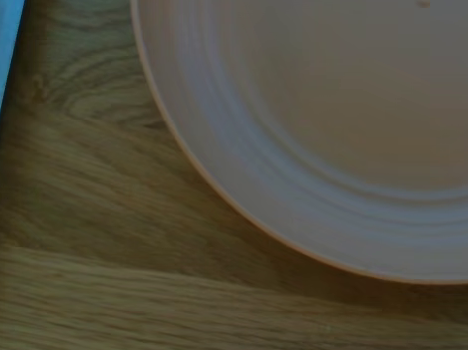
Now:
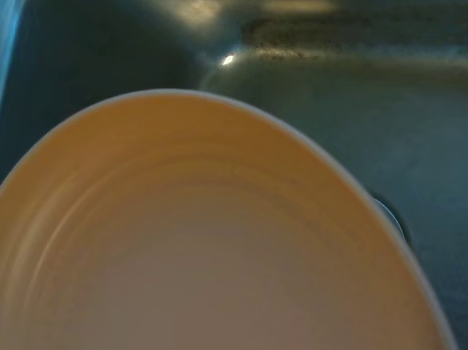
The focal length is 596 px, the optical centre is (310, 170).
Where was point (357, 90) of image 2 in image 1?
out of view
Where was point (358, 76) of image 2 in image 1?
out of view
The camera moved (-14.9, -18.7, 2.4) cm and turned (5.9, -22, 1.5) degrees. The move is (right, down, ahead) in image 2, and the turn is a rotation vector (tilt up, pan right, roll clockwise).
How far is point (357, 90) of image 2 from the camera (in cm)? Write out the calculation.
Same point in image 1: out of view, so can't triangulate
Depth by eye ≈ 50.9 cm
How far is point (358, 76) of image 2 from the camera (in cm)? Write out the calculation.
Same point in image 1: out of view, so can't triangulate
Depth by eye ≈ 51.2 cm
